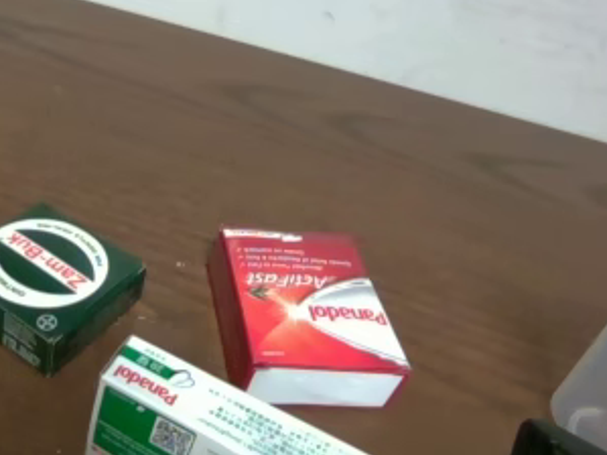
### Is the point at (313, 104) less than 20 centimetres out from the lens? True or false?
False.

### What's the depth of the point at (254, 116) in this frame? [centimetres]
Approx. 48.7 centimetres.

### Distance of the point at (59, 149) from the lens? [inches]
Approx. 15.2 inches.

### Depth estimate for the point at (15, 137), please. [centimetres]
Approx. 38.1 centimetres.

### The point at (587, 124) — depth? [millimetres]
Approx. 629 millimetres.

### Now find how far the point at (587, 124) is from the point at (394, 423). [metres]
Approx. 0.423 metres.

